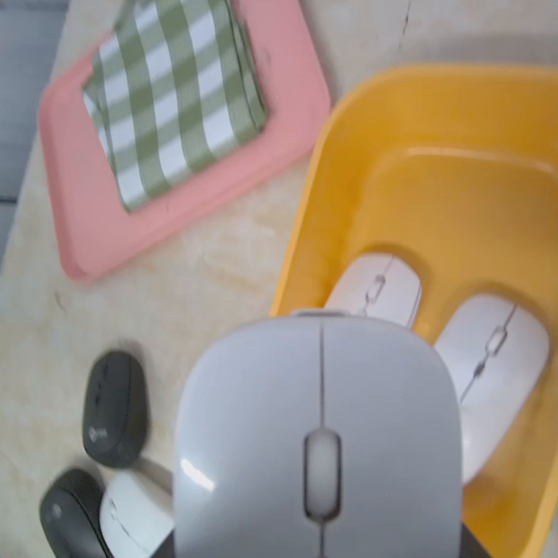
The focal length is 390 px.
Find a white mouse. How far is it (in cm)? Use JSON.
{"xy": [377, 288], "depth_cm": 24.1}
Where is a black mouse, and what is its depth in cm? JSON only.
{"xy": [114, 417], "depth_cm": 31.5}
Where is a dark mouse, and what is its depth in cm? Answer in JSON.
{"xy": [72, 498], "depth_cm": 32.7}
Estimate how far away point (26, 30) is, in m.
0.42
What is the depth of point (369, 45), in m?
0.28
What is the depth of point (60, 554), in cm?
33.0
